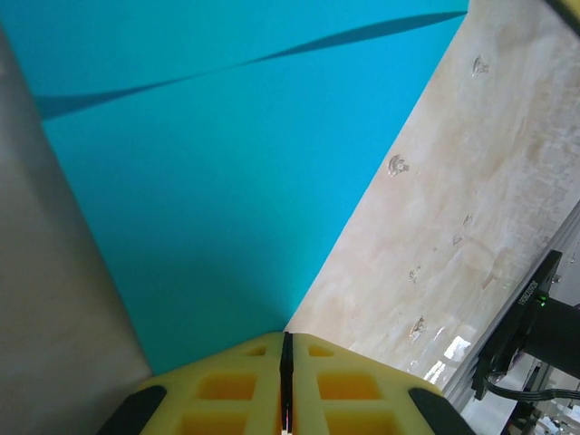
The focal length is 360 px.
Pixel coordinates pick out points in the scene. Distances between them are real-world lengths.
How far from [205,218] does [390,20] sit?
0.061m

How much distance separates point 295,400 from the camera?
60mm

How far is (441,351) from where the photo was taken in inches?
8.36

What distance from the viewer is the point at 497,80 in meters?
0.137

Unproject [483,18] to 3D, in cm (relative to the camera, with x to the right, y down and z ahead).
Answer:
(6.4, -6.5, 11.3)

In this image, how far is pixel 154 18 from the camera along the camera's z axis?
0.049m

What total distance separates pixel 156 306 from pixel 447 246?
13.5 centimetres

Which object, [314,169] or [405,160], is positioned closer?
[314,169]

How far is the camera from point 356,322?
0.122m

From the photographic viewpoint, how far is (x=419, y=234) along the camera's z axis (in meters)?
0.133

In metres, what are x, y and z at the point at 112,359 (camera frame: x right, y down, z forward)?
(-0.030, 0.024, 0.062)

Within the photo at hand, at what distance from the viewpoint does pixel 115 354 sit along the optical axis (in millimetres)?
62

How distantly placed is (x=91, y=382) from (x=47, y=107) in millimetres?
45

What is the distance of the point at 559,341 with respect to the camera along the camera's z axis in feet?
1.081

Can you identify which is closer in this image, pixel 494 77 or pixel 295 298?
pixel 295 298

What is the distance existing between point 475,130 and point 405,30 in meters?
0.070

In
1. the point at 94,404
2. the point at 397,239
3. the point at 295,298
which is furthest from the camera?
the point at 397,239
